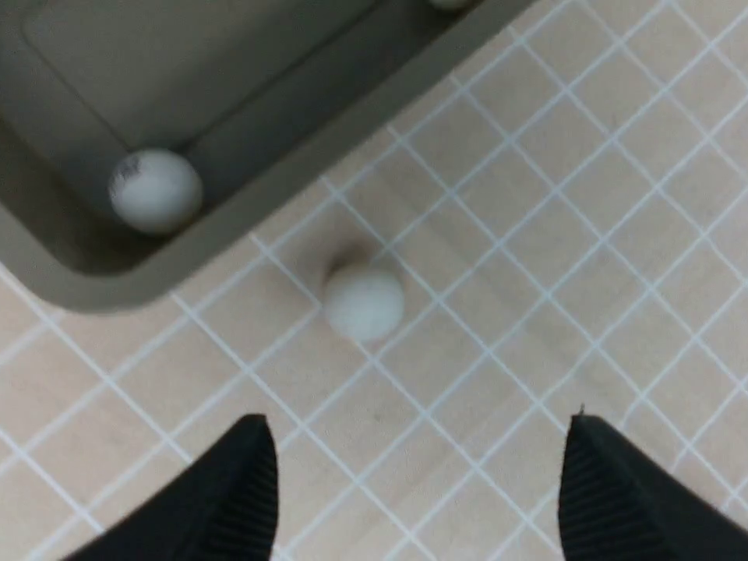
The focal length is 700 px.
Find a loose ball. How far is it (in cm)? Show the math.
Location: (365, 301)
Edges: (363, 262), (363, 343)
Size in pixels = 343 - 262 = 81 px
Physical size: about 3.8 cm
Distance from the camera = focal length * physical size / size in pixels = 700 * 3.8 / 81 = 32.8 cm
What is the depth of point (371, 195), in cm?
36.9
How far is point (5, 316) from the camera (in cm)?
32.4
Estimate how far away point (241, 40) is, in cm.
36.6
